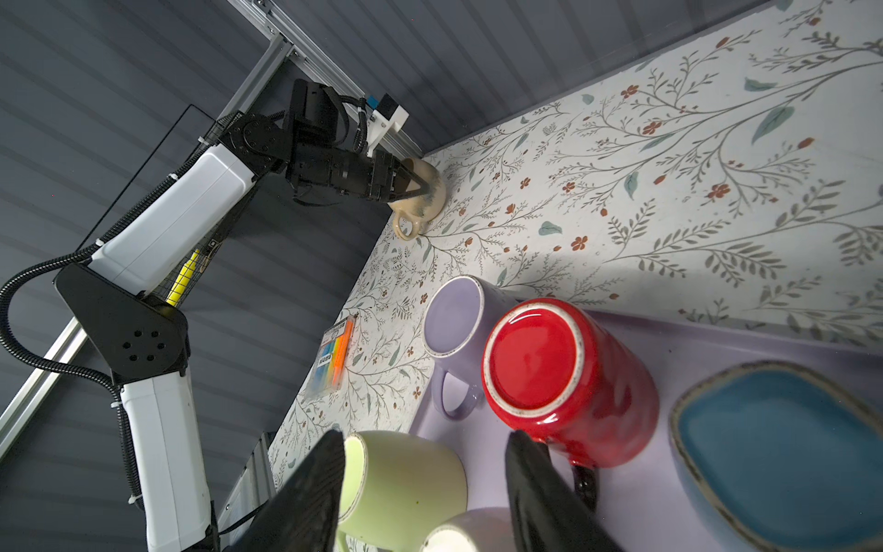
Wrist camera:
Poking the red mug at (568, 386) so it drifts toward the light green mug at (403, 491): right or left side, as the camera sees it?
right
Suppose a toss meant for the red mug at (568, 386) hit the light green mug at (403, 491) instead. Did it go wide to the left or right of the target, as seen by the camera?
left
